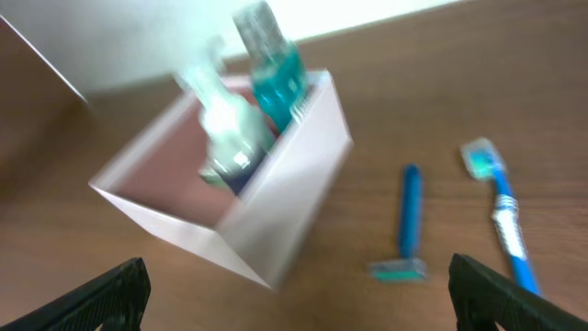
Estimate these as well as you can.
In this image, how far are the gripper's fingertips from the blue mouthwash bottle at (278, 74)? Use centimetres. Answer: 18.5cm
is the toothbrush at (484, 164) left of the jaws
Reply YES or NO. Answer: NO
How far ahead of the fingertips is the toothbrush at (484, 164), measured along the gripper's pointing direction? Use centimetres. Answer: 15.7cm
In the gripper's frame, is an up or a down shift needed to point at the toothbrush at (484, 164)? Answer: down
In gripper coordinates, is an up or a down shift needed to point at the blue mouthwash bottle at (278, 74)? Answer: up
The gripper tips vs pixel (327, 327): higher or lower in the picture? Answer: higher
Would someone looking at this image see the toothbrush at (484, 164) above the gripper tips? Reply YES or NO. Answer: YES
